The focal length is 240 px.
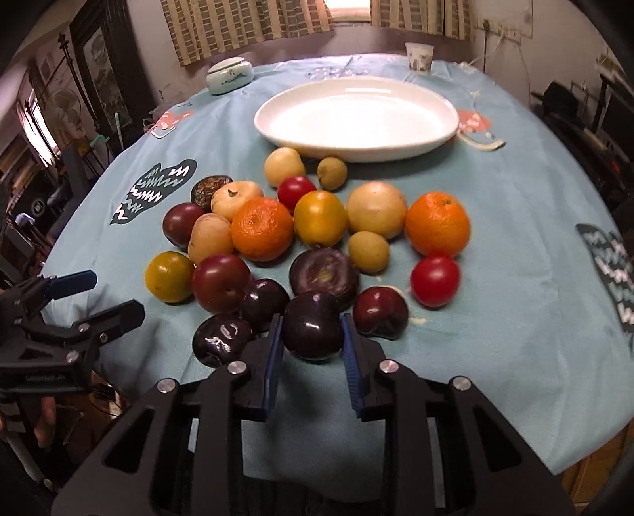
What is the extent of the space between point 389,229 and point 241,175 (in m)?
0.17

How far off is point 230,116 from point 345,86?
214 millimetres

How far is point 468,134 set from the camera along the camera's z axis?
243mm

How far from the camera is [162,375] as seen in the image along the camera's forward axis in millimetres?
126

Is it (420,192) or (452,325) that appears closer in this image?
(452,325)

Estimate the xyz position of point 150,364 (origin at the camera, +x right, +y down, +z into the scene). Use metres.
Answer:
(-0.115, 0.074, 0.131)

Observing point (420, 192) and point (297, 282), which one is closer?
point (297, 282)

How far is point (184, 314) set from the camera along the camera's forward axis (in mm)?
154

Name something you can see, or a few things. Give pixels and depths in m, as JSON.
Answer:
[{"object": "dark plum", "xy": [312, 326], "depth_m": 0.104}, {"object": "white oval plate", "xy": [357, 115], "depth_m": 0.285}, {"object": "red tomato", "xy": [435, 281], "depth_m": 0.126}]

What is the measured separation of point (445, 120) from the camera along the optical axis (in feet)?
0.76

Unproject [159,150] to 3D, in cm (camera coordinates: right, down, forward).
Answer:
(-28.3, -20.0, 34.8)

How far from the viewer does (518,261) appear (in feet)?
0.45

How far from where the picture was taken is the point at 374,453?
0.298ft

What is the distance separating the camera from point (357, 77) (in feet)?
1.05

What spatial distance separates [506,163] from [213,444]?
1.094 feet

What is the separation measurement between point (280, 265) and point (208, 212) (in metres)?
0.10

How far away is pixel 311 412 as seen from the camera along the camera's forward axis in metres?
0.11

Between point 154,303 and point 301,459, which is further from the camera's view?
point 154,303
